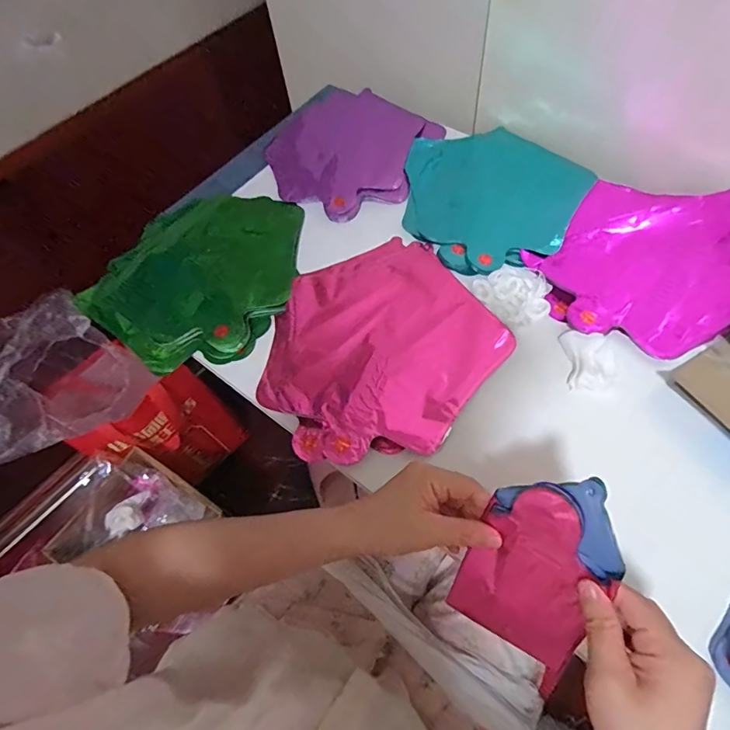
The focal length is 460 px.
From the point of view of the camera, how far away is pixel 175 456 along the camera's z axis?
3.443ft

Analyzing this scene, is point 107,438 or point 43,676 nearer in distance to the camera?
point 43,676

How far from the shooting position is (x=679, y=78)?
0.518 metres

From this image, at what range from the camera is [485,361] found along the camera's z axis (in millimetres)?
464

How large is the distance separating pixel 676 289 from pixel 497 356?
0.207 metres

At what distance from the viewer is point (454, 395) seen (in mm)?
446

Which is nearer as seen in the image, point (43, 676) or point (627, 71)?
point (43, 676)

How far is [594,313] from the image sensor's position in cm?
47.3

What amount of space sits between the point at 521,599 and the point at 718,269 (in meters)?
0.412

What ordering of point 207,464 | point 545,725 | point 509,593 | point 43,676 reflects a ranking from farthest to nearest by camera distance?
point 207,464 → point 545,725 → point 509,593 → point 43,676

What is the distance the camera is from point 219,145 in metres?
1.030

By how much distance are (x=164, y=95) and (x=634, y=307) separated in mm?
881

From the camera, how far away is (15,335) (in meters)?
0.817

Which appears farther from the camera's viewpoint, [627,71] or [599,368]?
[627,71]

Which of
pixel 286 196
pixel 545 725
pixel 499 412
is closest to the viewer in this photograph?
pixel 499 412

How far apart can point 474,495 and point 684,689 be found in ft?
0.491

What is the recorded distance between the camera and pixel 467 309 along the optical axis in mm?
494

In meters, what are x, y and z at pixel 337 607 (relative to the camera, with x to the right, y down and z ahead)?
(-0.031, 0.272, 0.514)

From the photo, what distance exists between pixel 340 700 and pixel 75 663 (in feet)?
0.722

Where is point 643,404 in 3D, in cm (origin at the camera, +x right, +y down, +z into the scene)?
(26.4, 3.7, 43.4)

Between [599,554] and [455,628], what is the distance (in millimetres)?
306

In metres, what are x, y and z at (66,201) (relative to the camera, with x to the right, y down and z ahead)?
(-0.510, -0.279, 0.783)

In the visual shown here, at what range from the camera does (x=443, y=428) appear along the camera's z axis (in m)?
0.431
